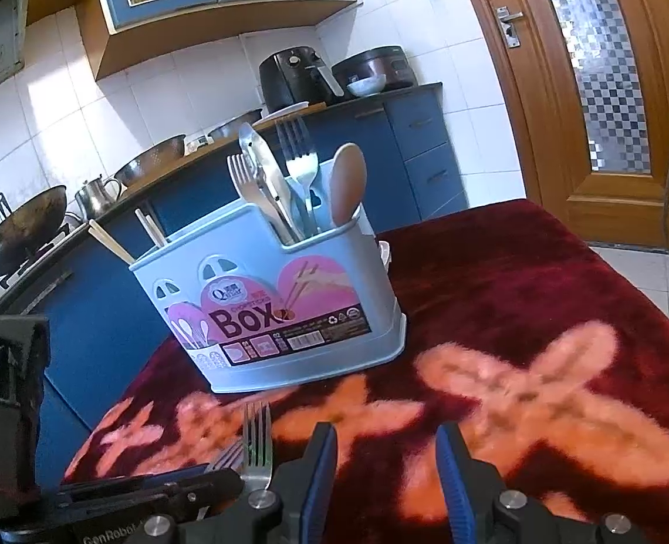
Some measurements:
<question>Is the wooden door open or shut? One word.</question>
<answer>Shut</answer>
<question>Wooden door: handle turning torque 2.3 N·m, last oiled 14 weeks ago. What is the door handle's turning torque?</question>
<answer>The door handle's turning torque is 2.3 N·m.</answer>
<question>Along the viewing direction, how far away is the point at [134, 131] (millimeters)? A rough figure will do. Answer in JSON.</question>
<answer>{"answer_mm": 1077}</answer>
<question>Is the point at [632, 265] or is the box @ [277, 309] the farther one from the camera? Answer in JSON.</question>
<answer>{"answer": "point at [632, 265]"}</answer>
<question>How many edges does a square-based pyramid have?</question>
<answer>Eight edges</answer>
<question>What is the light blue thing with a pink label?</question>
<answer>It is a plastic utensil holder.</answer>
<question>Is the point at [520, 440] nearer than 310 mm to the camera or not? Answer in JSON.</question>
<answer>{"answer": true}</answer>
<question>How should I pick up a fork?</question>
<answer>Grip it by the handle and keep clear of the tines.</answer>
